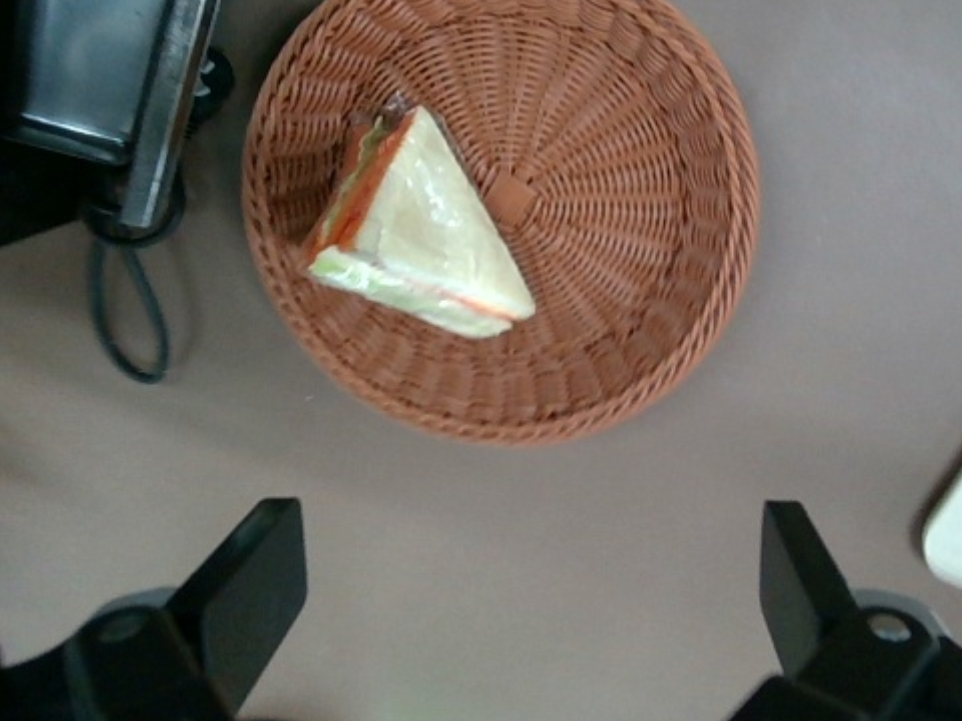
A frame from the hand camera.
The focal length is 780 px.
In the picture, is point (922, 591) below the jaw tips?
Yes
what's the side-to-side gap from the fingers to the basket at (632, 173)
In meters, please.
Right by 0.036 m
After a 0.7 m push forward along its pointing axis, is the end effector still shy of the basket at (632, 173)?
No
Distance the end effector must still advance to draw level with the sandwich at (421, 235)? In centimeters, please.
About 25.0 cm
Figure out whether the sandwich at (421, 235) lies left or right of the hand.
Left
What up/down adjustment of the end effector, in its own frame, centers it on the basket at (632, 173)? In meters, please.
Up by 0.054 m
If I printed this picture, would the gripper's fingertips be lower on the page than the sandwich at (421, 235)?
Yes
